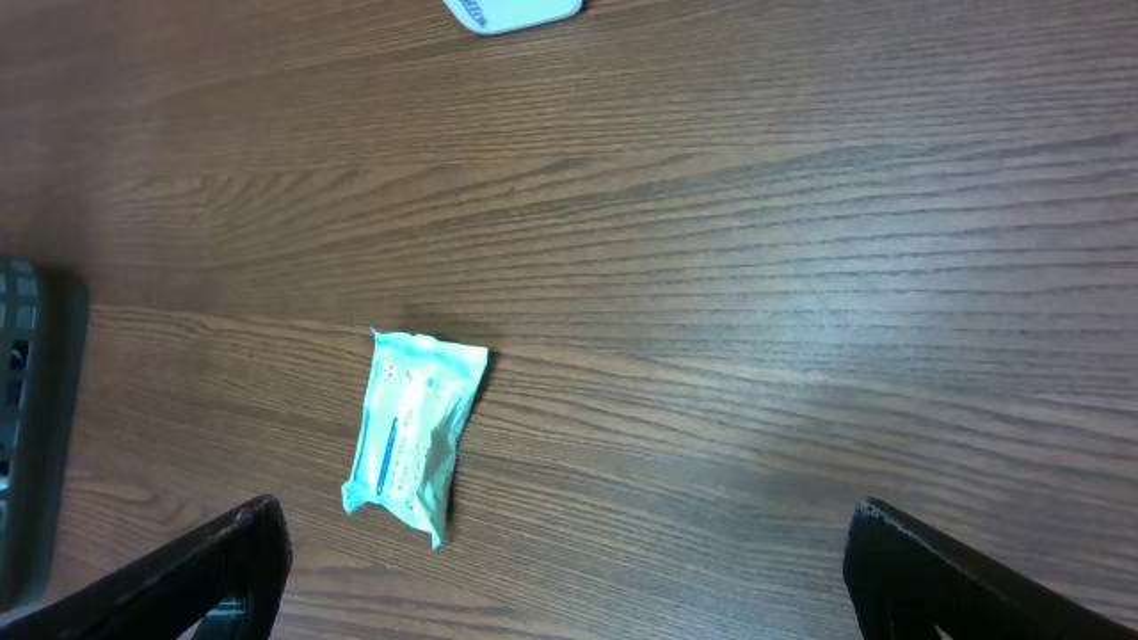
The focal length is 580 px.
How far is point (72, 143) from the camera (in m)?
0.612
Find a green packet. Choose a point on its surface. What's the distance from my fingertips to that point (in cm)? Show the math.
Where the fingertips would meet: at (562, 528), depth ≈ 9.5 cm
Green packet: at (429, 370), depth ≈ 36.9 cm
Forward = object depth - fingertip depth = 36.9 - 9.5 = 27.4 cm
Right of the fingertips ≈ -8.6 cm
Down from the fingertips ≈ -0.1 cm
Straight-line distance = √(forward² + right² + down²) = √(27.4² + (-8.6)² + (-0.1)²) = 28.7 cm
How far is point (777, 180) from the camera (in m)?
0.313
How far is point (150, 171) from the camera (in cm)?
55.1
